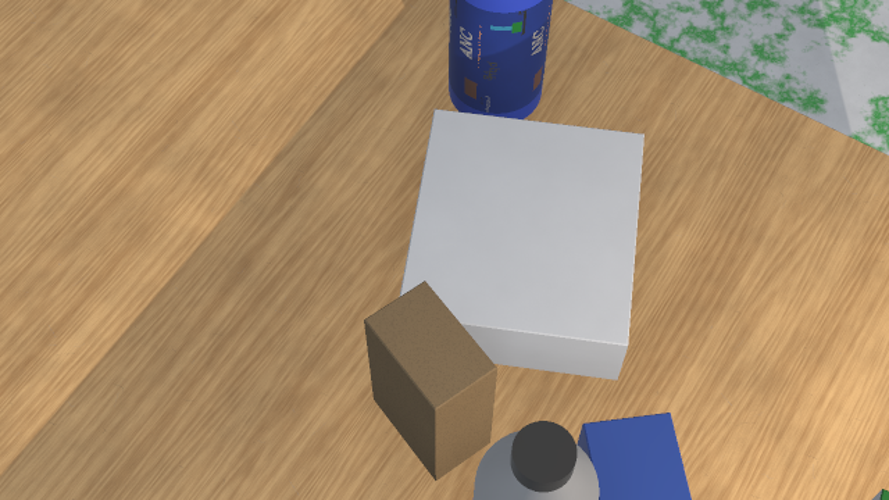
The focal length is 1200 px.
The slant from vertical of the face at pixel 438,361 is 90 degrees.
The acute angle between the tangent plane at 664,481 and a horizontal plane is 0 degrees.
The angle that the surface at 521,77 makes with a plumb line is 0 degrees.
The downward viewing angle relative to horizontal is 60 degrees.
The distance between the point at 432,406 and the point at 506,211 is 17.1 cm.
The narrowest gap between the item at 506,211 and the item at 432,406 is 0.6 cm.
